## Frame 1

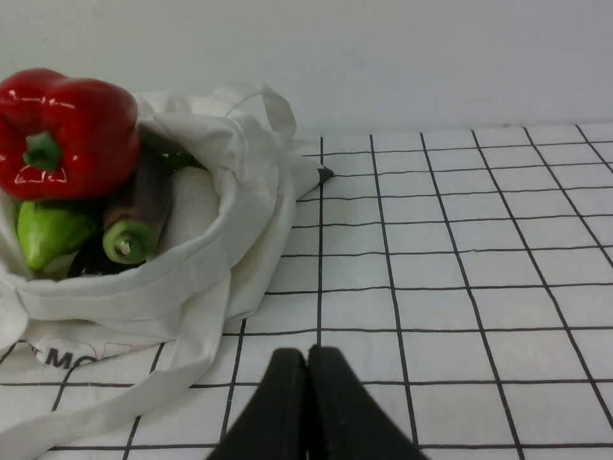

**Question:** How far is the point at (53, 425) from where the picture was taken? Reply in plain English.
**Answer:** In this image, the depth of the point at (53, 425) is roughly 27.9 cm.

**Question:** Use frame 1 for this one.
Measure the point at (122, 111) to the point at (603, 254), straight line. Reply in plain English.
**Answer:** Measured point to point, the point at (122, 111) and the point at (603, 254) are 32.5 cm apart.

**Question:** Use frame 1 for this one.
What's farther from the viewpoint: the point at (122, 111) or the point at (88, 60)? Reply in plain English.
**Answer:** Between the point at (88, 60) and the point at (122, 111), the one that lies farther from the camera is the point at (88, 60).

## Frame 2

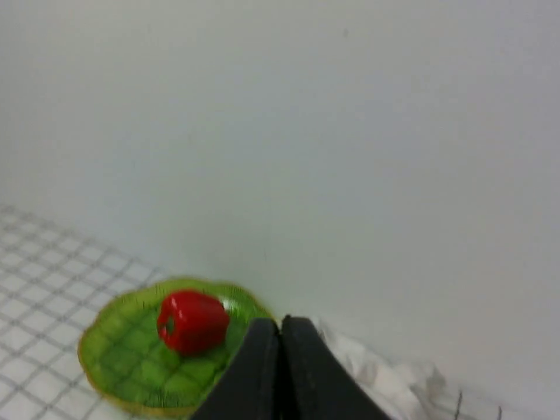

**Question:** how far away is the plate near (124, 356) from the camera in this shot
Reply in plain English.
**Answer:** The camera depth at the plate near (124, 356) is 61.0 cm.

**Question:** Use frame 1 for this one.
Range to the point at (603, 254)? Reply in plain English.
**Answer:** The camera's distance to the point at (603, 254) comes out to 40.4 cm.

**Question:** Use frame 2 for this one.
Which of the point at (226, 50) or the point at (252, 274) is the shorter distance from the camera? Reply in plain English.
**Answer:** Between the point at (226, 50) and the point at (252, 274), the one that comes first in depth is the point at (226, 50).

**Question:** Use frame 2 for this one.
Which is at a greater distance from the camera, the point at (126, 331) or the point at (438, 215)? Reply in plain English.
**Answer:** Of the point at (126, 331) and the point at (438, 215), the one farther from the camera is the point at (126, 331).

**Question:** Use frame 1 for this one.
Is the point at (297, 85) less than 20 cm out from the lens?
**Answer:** No.

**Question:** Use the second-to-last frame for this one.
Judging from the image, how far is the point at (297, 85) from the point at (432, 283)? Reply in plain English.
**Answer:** The actual distance between the point at (297, 85) and the point at (432, 283) is close to 24.6 cm.

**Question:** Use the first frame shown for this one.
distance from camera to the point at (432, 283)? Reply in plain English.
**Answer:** In camera coordinates, the point at (432, 283) has a depth of 37.6 cm.

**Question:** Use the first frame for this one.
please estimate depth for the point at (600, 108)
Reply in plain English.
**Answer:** In camera coordinates, the point at (600, 108) has a depth of 56.8 cm.

